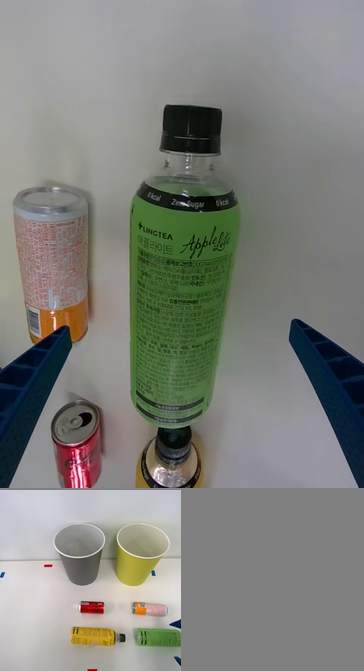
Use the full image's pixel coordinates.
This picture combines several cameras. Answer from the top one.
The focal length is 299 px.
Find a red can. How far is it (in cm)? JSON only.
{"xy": [76, 442], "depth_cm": 31.7}
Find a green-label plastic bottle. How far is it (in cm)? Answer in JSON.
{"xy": [184, 297], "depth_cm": 16.0}
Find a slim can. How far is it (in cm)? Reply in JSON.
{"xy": [51, 263], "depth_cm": 22.1}
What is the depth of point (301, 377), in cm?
21.7
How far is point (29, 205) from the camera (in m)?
0.204
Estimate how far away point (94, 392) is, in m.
0.346
